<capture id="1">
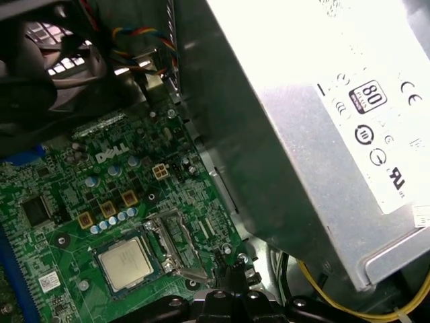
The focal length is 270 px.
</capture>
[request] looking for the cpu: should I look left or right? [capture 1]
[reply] left
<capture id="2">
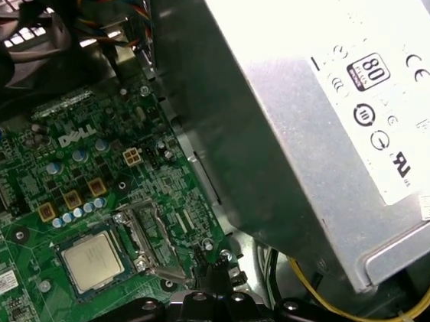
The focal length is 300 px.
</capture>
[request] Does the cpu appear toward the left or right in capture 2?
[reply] left
